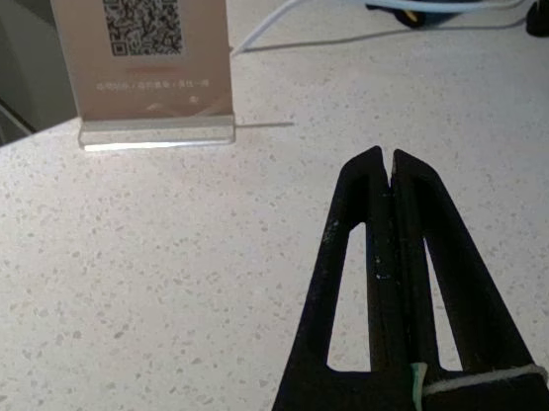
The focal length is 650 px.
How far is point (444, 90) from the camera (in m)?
0.49
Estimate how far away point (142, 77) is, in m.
0.41
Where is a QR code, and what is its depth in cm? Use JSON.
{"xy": [139, 8], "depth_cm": 38.1}
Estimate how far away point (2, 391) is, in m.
0.28
